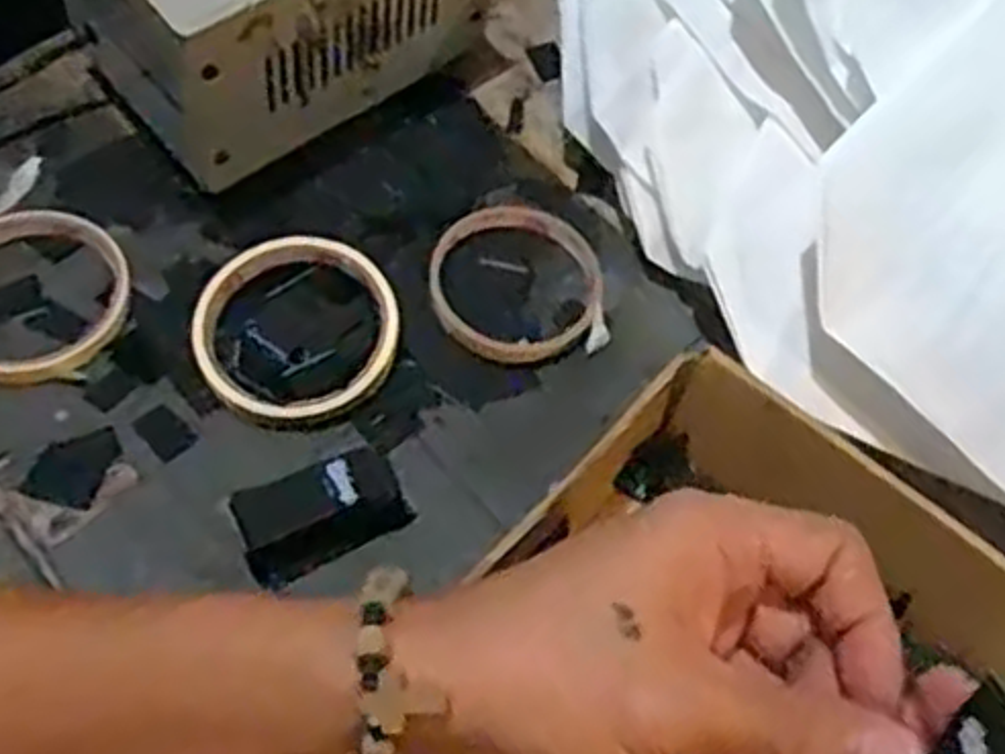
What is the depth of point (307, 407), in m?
0.519
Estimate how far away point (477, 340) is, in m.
0.557
